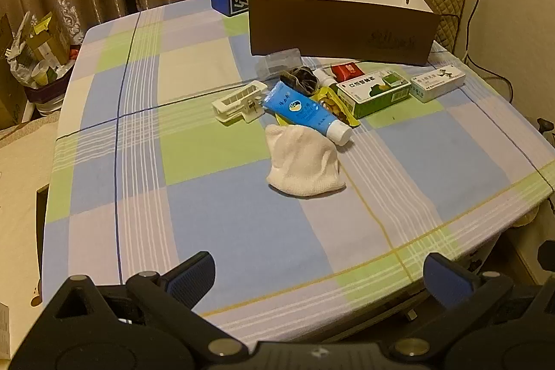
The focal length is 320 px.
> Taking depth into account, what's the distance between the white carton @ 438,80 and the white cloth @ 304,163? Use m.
0.310
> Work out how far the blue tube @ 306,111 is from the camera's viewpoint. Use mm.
435
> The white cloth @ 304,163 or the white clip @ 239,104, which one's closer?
white cloth
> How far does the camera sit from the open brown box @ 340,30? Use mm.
526
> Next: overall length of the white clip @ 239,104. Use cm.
7.8
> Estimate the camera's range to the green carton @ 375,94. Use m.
0.463
